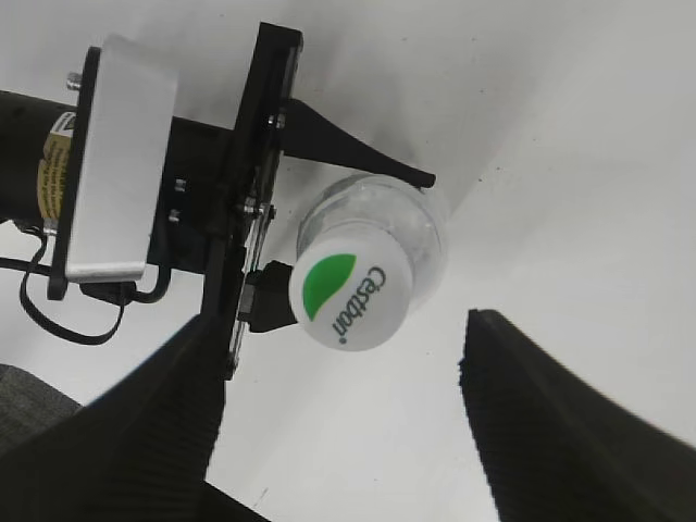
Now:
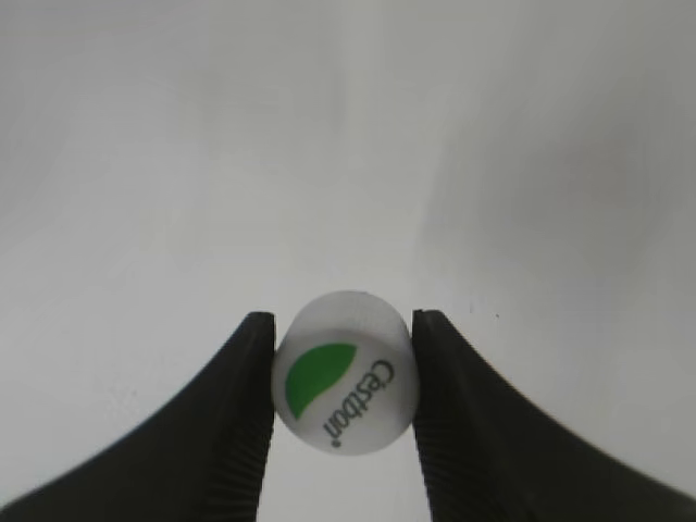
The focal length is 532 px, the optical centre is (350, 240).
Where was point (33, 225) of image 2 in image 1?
[676, 235]
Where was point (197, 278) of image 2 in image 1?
out of view
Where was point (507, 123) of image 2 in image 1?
out of view
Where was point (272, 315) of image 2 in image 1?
on the gripper
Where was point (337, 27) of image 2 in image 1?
out of view
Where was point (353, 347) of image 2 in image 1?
moved
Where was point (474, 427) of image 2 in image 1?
on the gripper
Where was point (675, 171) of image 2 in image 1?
out of view
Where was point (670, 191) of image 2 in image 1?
out of view
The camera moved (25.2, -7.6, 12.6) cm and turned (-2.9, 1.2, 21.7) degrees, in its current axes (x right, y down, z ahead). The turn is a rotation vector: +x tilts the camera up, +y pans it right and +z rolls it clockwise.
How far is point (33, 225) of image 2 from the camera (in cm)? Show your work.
Match in image 1: (676, 235)
Lens distortion: small
Corrected for the turn = (676, 235) rotated by (2.9, -1.2, -21.7) degrees = (634, 91)
Shift in x = 634 - 33 = 601 px
Pixels from centre = 634 - 350 = 284 px
Depth = (focal length · move right - pixels from centre · move ahead) / shift = (532 · 25.2 - 284 · 12.6) / 601 = (13406.4 - 3578.4) / 601 = 9828 / 601 = 16.4 cm
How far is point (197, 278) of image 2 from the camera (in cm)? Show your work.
Match in image 1: out of view, so can't triangulate
Estimated depth ≈ 16.5 cm
